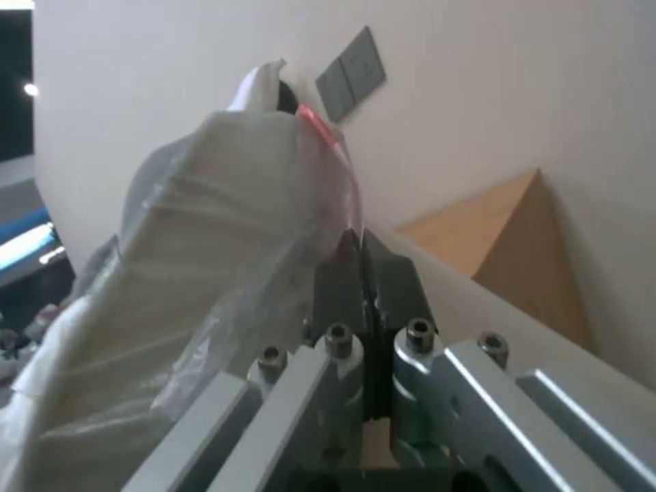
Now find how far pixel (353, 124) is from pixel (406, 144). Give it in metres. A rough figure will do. Looks like 0.14 m.
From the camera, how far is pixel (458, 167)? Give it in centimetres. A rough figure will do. It's about 66 cm away.
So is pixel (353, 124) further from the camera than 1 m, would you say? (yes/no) no
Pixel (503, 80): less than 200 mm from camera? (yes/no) no
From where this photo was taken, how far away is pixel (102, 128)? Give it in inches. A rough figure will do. Somewhere near 66 in.
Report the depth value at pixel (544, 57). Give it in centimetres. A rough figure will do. Estimated at 53 cm.
